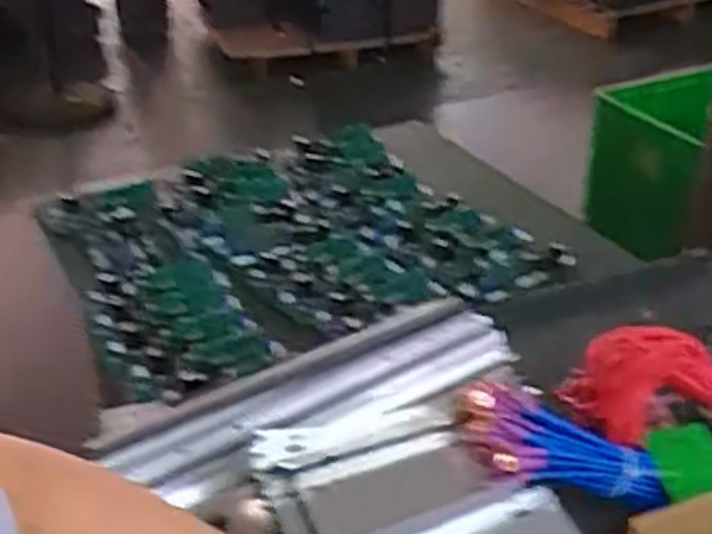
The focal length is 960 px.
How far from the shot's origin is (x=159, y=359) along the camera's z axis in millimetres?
1078

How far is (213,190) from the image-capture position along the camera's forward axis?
141.5 centimetres

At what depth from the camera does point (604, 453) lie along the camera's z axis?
0.782 metres

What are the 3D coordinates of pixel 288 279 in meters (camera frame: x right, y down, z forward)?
(-0.087, 0.016, 1.233)

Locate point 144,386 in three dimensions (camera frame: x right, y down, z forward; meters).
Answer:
(-0.234, 0.132, 1.059)

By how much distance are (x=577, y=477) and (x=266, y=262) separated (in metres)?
0.596

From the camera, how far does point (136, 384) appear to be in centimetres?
106.3

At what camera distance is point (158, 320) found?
1.149m

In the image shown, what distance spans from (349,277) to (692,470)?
0.543 m

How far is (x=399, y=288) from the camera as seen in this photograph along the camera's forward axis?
1.192m

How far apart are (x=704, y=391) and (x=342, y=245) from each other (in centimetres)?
58.9

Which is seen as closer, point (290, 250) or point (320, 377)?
point (320, 377)

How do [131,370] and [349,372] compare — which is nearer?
[349,372]

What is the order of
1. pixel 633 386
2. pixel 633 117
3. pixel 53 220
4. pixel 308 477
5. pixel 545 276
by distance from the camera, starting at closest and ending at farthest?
pixel 308 477 → pixel 633 386 → pixel 545 276 → pixel 53 220 → pixel 633 117

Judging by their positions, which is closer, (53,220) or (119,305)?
(119,305)

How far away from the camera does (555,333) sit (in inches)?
40.97

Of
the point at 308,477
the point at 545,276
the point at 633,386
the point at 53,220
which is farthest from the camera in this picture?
the point at 53,220

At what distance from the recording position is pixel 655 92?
8.824 ft

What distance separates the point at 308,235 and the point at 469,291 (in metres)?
0.245

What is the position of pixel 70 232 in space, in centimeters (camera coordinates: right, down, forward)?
(-41.1, -5.0, 137.3)

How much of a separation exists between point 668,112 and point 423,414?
2.177m

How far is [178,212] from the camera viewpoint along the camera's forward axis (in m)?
1.385

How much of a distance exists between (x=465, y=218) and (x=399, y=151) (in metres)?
0.316
